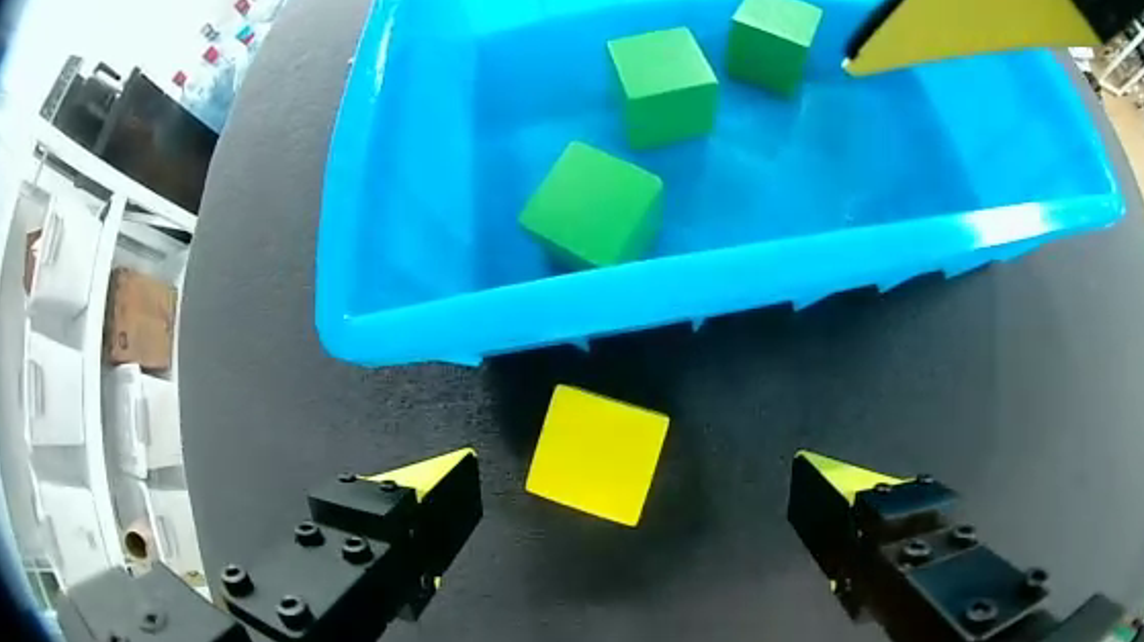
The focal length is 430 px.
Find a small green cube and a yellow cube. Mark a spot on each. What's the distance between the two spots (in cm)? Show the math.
Small green cube: pixel (594, 211), depth ≈ 11.1 cm
Yellow cube: pixel (598, 446), depth ≈ 10.3 cm
Gap across the image ≈ 6.0 cm
Depth gap = 11.1 - 10.3 = 0.8 cm
Total distance = √(gap across the image² + depth gap²) = √(6.0² + 0.8²) = 6.1 cm
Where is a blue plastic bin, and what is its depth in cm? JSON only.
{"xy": [948, 168], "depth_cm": 14.2}
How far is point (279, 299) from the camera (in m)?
0.15
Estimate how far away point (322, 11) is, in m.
0.20
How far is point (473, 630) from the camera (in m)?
0.12
